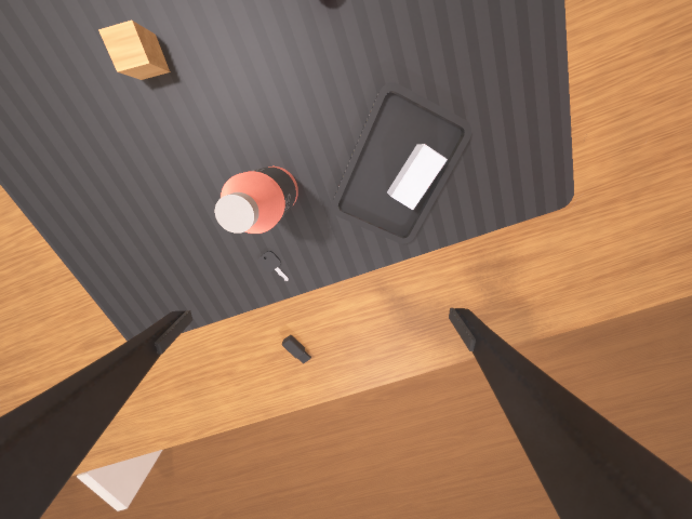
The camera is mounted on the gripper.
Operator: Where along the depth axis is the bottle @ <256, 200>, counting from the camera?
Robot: ~225 mm
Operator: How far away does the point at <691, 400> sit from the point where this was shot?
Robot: ~1351 mm
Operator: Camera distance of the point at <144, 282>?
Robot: ~383 mm
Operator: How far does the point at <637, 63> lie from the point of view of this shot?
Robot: ~290 mm
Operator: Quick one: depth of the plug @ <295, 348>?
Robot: ~409 mm
